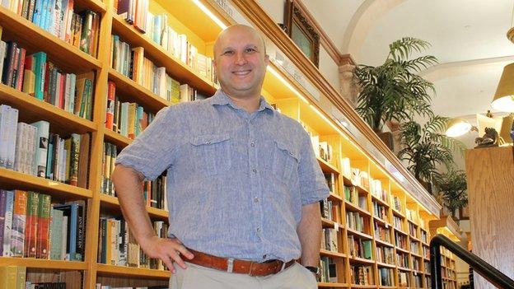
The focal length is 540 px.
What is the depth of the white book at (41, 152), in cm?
223.0
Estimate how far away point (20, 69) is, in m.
2.166
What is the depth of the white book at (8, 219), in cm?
201.4
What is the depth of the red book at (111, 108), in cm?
260.4
